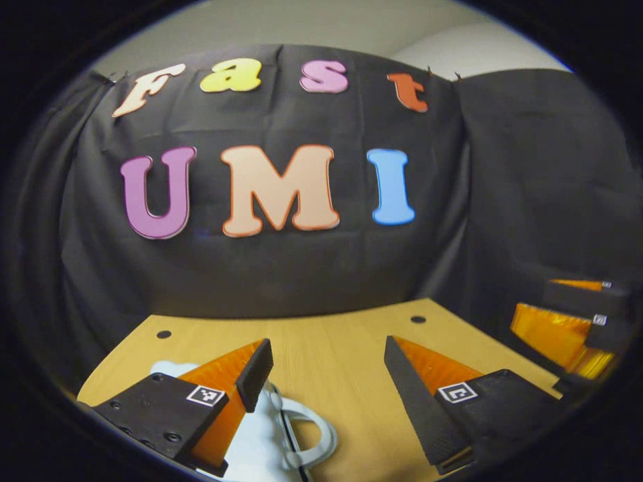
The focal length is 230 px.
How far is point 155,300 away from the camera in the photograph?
600 millimetres

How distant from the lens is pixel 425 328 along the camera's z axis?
575 mm

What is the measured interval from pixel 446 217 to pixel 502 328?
2.045ft

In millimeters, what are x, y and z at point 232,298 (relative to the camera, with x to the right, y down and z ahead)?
(-285, 208, 644)

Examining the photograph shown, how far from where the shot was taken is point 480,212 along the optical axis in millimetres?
690

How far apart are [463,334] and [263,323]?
24.84 inches

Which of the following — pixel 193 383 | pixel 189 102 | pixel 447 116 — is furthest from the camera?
pixel 447 116

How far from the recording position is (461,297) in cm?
73.3

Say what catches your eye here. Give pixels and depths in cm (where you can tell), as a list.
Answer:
- cloth wall [299, 272]: 66.1 cm
- table [327, 354]: 49.5 cm
- suitcase [272, 443]

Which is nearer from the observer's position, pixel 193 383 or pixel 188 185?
pixel 193 383

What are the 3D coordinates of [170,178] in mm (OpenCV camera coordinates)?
(-440, -210, 509)

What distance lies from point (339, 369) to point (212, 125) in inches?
32.97

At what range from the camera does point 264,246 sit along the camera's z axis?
0.62m

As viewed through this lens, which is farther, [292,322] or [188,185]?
[292,322]

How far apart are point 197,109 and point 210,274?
609 mm

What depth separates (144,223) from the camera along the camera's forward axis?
1.730 feet

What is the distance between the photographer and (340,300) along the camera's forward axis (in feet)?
2.35

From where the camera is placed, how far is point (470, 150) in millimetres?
708
